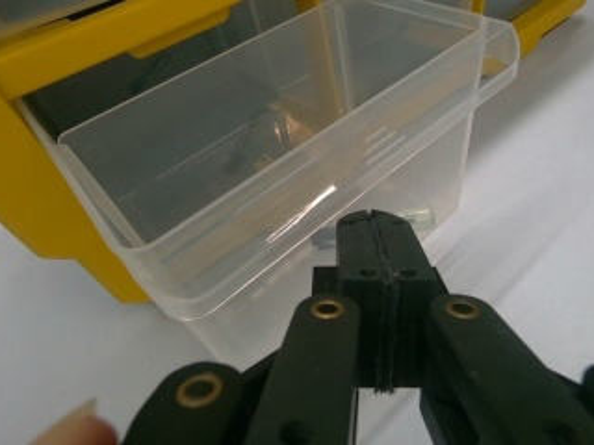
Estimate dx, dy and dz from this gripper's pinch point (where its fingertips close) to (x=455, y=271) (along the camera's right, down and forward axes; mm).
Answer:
(54, 15, 66)

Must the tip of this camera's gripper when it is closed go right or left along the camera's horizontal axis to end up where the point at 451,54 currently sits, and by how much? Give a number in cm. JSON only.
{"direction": "right", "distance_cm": 2.2}

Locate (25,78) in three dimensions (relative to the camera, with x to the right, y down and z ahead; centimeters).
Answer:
(-7.9, -4.2, 12.4)

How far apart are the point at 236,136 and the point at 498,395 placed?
153 millimetres

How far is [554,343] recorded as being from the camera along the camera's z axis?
0.148 meters

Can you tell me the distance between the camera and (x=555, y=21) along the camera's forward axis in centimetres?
28.2

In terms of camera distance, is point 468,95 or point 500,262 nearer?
point 468,95

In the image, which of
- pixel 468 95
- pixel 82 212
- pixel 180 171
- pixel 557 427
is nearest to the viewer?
pixel 557 427

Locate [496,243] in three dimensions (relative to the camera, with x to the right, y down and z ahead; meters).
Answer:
(0.094, 0.010, 0.183)

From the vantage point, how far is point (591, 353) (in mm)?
142

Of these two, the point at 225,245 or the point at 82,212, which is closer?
the point at 225,245

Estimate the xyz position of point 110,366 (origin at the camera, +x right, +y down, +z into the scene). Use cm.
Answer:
(-8.3, 6.4, 18.6)

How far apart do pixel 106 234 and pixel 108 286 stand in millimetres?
101

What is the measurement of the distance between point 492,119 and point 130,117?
0.679 feet

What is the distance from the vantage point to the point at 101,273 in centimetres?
16.6

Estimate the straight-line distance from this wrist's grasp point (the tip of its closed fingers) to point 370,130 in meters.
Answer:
0.035

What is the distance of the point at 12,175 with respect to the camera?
12.9 centimetres

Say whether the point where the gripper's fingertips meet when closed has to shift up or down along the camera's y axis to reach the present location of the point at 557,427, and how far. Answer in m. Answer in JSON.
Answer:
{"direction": "down", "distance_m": 0.017}

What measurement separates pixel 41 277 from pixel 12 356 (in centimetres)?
4.7

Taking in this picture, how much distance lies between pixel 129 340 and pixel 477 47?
0.608 feet

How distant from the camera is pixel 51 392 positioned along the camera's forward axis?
0.604ft

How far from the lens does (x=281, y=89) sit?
0.179m

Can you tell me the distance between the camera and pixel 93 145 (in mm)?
142

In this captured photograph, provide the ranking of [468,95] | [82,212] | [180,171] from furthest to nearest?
1. [180,171]
2. [82,212]
3. [468,95]

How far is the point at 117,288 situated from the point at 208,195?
0.178 ft

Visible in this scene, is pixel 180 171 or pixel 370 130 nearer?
pixel 370 130

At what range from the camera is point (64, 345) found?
199 millimetres
